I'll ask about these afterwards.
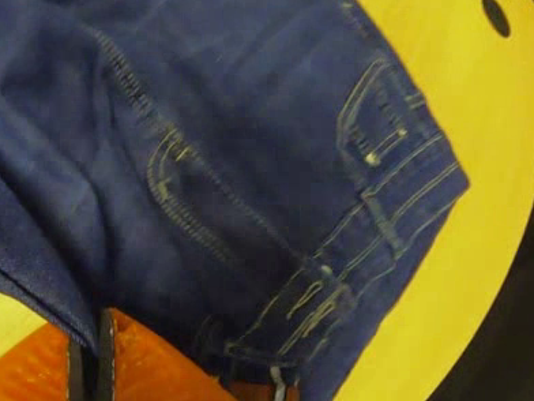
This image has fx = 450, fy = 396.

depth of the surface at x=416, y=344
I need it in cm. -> 36.3
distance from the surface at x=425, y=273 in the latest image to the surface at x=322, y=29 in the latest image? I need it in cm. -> 23.5
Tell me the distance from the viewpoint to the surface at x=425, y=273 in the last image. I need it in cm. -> 35.9
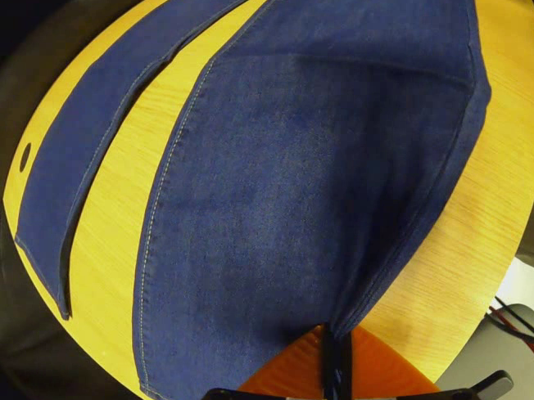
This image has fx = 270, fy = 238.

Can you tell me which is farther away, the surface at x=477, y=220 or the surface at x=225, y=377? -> surface at x=225, y=377
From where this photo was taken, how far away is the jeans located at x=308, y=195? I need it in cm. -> 13.3
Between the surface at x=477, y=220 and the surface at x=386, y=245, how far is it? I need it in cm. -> 5.8
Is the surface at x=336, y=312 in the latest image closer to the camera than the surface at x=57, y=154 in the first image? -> yes
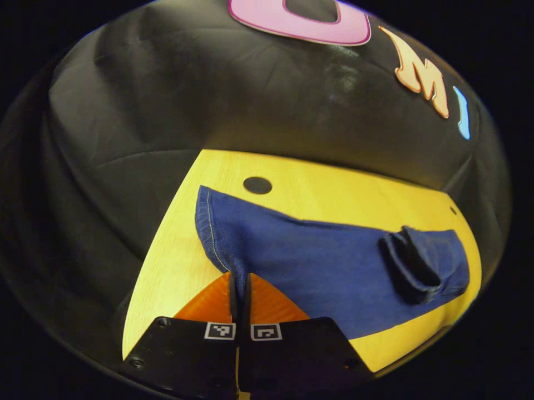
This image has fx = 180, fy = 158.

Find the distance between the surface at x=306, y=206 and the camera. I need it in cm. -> 29.5
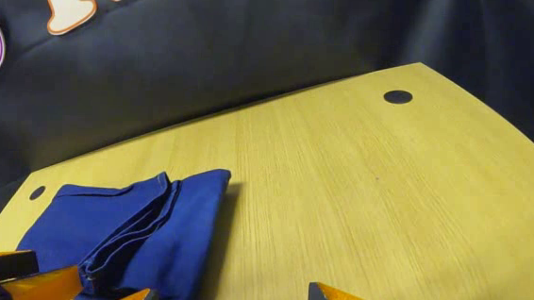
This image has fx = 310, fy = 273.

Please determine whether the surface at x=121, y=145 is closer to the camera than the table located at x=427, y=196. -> no
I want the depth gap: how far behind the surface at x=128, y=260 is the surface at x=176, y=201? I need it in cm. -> 7.2
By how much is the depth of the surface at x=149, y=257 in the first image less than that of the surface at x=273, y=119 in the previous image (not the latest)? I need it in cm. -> 11.6
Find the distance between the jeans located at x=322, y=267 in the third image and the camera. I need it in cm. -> 20.2
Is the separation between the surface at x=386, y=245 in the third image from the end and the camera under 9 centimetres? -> no
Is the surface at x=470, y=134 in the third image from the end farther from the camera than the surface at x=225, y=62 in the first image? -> no
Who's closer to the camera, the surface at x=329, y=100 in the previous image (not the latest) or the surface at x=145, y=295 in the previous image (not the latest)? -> surface at x=145, y=295 in the previous image (not the latest)
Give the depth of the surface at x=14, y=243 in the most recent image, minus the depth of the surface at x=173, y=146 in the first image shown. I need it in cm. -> 21.4
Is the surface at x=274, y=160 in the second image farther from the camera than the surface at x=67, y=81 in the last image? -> no
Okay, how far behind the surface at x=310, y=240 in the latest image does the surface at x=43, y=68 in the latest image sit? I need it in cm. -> 18.9
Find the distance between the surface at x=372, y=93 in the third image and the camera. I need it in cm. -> 26.3
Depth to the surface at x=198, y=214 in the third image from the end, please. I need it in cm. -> 15.7
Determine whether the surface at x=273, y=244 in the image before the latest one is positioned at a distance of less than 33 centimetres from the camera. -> yes
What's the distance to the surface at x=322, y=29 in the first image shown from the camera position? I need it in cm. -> 27.3
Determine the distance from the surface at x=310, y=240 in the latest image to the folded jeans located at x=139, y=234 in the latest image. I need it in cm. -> 21.2
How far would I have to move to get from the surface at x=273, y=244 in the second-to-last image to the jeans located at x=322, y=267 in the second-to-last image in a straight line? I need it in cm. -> 7.1
